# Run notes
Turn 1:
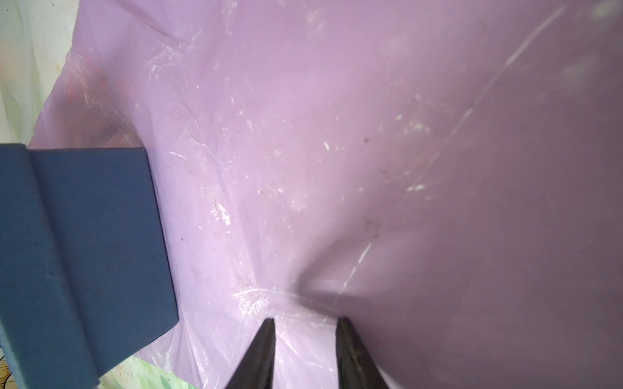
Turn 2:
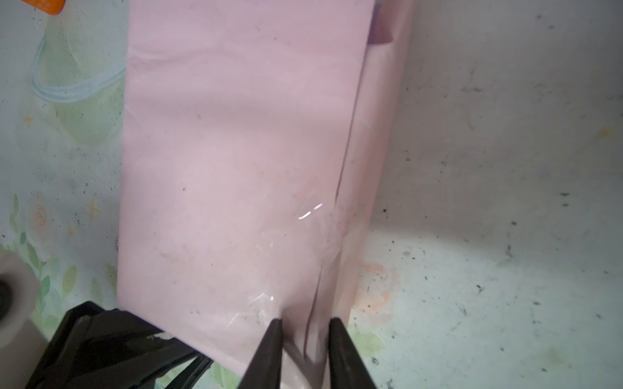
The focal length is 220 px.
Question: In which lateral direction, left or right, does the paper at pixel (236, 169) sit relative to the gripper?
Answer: Left

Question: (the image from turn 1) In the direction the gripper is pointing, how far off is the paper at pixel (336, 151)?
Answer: Roughly 1.7 cm

